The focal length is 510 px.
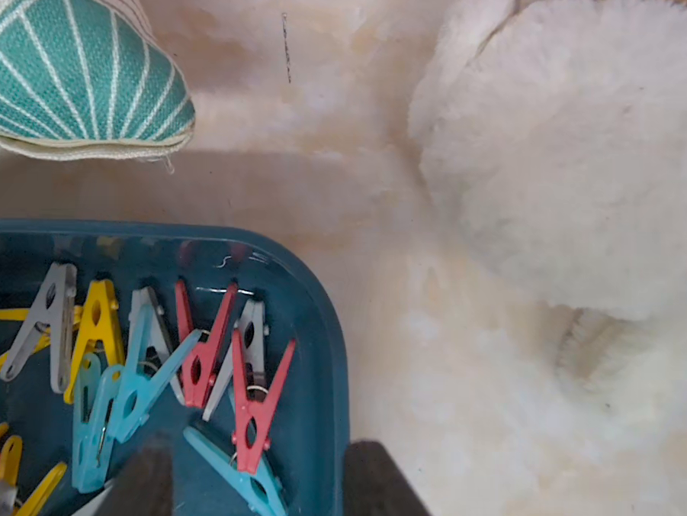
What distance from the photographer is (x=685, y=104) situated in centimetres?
18.3

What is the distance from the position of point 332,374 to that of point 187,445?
3.82 inches

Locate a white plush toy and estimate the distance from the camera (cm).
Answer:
[600, 139], 18.2 cm

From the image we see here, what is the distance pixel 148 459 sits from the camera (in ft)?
0.28

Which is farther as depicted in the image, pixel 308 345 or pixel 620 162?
pixel 308 345

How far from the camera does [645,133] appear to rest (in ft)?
0.60

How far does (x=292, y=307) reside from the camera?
0.833ft

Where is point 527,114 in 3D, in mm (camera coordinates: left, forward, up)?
(-61, 186, 47)

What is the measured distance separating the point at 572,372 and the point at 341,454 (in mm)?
115

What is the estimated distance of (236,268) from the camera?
0.793 ft

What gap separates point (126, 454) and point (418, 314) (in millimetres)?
157

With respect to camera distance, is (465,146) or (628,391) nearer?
(465,146)

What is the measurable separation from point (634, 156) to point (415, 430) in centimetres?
14.7

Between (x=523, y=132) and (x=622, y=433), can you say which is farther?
(x=622, y=433)

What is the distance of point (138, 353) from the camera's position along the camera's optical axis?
23.3 cm

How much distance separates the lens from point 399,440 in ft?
0.86

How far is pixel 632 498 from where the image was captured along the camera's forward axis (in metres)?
0.27

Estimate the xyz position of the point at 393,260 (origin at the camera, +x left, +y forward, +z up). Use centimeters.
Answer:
(-2.3, 27.4, 0.0)
